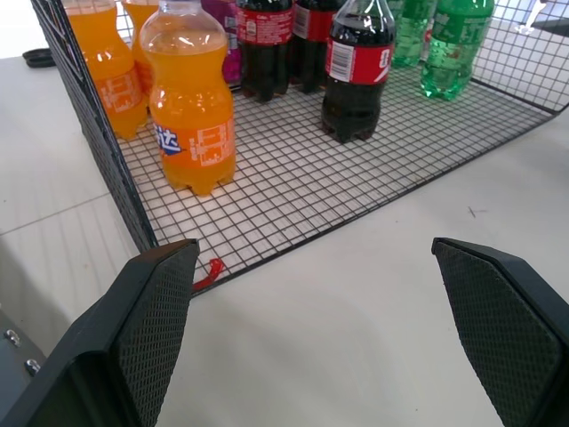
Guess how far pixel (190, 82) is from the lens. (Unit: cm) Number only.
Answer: 23.4
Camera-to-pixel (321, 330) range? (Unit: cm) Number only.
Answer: 20.6
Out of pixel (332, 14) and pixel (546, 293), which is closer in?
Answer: pixel (546, 293)
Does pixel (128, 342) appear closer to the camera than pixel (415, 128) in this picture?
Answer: Yes.
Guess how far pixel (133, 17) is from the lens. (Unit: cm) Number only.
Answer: 28.8
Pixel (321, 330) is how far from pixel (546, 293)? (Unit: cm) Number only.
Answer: 15.1
